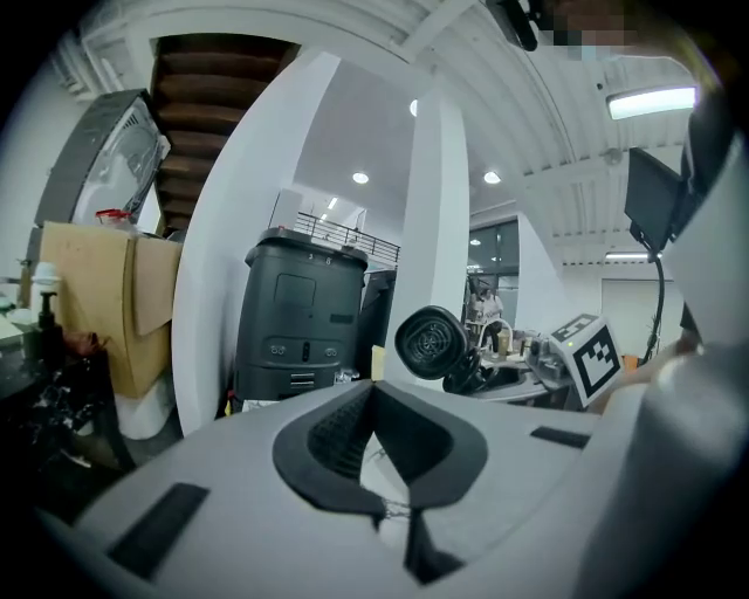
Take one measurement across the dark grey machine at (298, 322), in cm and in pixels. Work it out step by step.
True span ≈ 51.8 cm
Edge pixels: (240, 316), (357, 329)
Span in the image = √((357 - 240)² + (329 - 316)²) = 118 px
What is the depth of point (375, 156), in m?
3.90
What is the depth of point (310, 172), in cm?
458.5
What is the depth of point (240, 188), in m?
0.58
